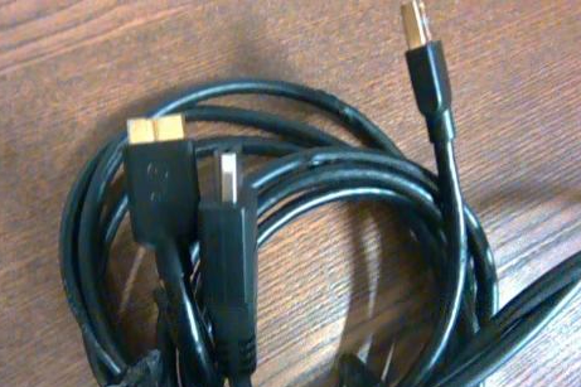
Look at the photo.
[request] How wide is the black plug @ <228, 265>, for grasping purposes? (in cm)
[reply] Around 1.2 cm, I'd say.
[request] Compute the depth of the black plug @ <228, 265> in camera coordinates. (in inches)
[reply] It's roughly 3.4 in from the lens.
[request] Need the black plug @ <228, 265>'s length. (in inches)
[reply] around 2.1 in
